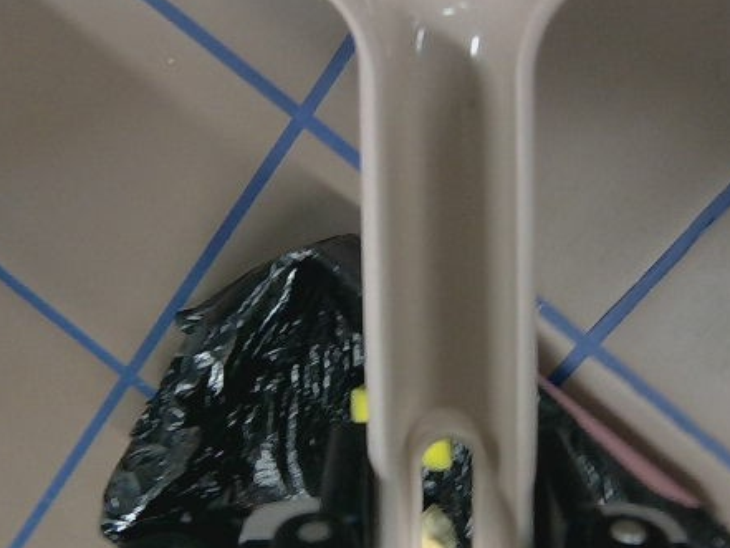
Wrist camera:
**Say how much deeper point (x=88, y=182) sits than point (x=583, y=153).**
The gap is 8.3 centimeters.

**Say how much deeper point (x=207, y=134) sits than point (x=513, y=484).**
The gap is 38.3 centimeters.

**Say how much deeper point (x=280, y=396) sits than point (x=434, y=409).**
The gap is 36.5 centimeters.

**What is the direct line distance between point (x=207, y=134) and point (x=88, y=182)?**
Roughly 9.8 centimeters.

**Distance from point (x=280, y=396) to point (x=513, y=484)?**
roughly 38.6 centimeters

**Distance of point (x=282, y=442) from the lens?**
I'd say 51.7 centimeters.

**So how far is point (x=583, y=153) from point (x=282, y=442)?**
They're about 27.2 centimeters apart.

